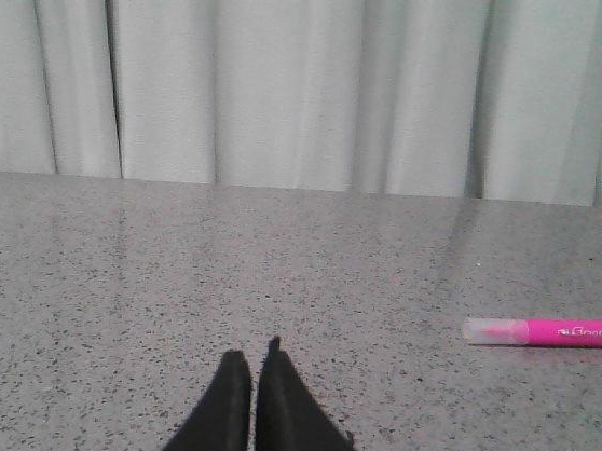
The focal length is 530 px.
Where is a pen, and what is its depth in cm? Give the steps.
Pixel: (537, 332)
Opposite edges: (531, 345), (532, 318)
Size in pixels = sqrt((532 - 531)^2 + (345 - 318)^2) = 27 px
Real size: about 1.6 cm
Distance = focal length * real size / size in pixels = 530 * 1.6 / 27 = 31.4 cm
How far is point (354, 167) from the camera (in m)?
0.62
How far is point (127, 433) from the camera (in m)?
0.23
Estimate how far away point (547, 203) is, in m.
0.61
